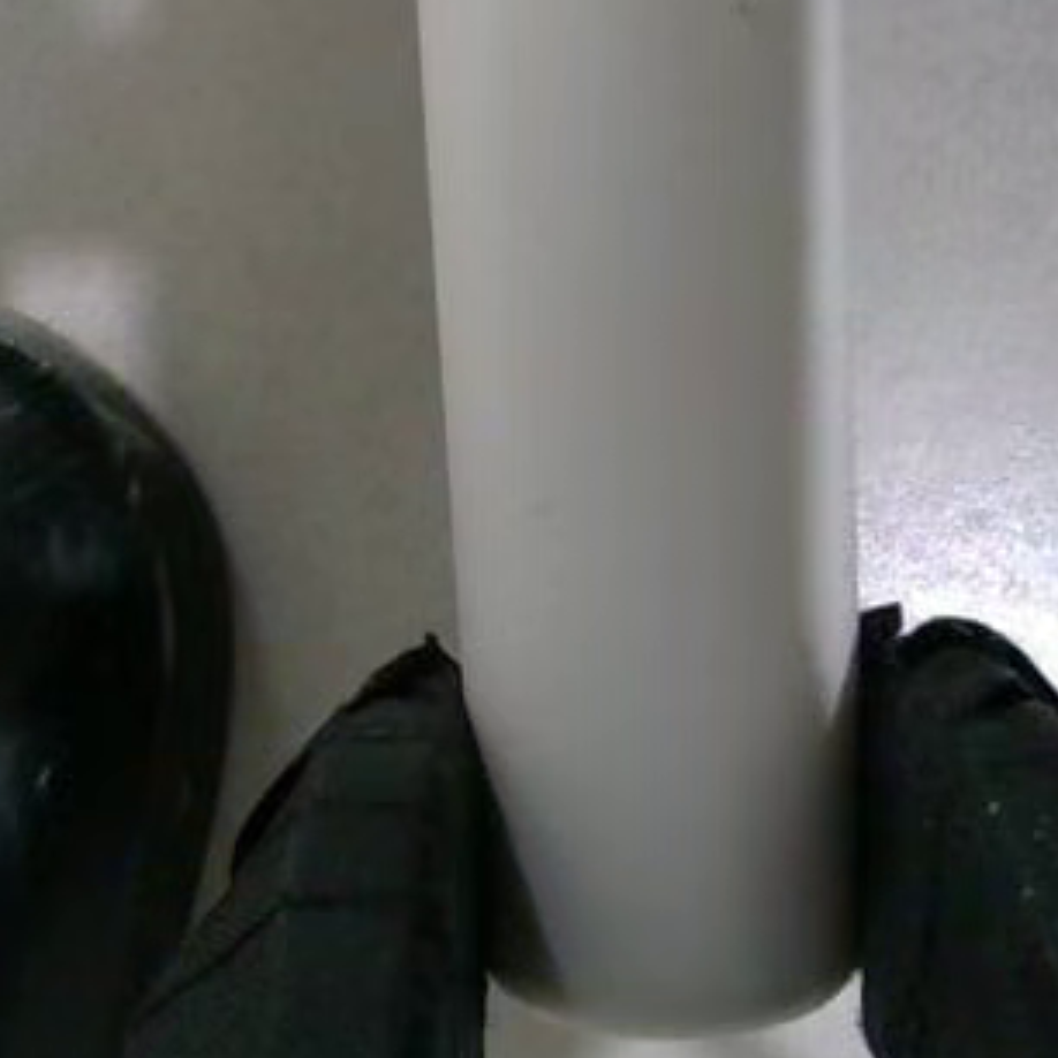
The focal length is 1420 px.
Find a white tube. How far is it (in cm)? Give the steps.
Position in the image: (630, 347)
Edges: (444, 400), (845, 383)
Apparent size = sqrt((845 - 444)**2 + (400 - 383)**2) = 401 px
Actual size ~ 2.3 cm
Depth = focal length * actual size / apparent size = 1420 * 2.3 / 401 = 8.1 cm
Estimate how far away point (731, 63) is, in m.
0.075
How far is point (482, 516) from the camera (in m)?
0.083
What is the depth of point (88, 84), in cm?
14.8
